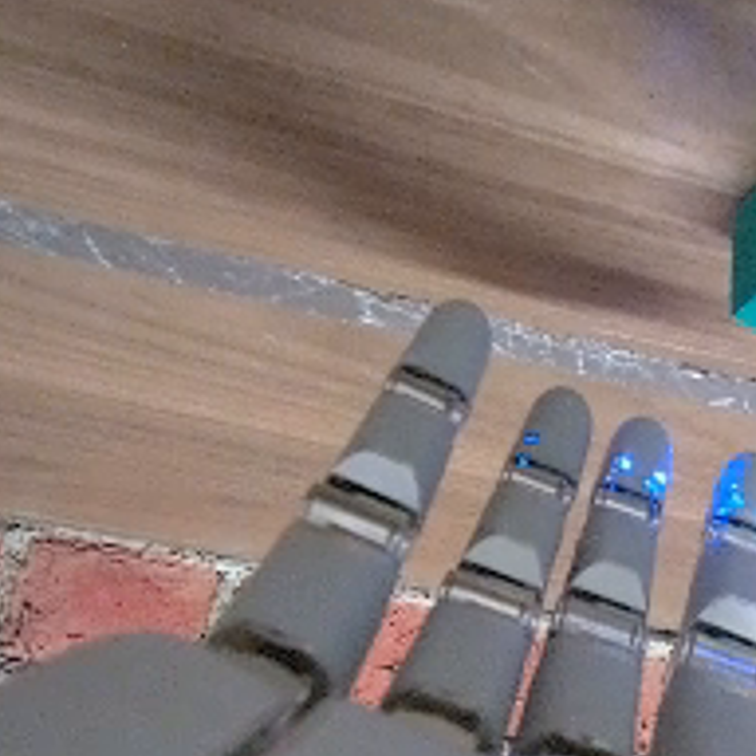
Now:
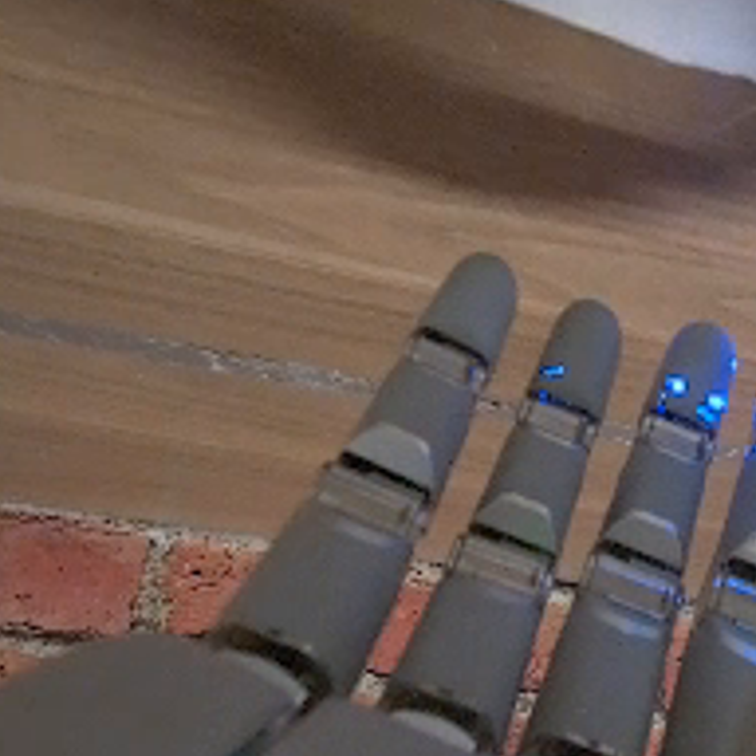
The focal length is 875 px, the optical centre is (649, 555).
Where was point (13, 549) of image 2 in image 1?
[67, 580]
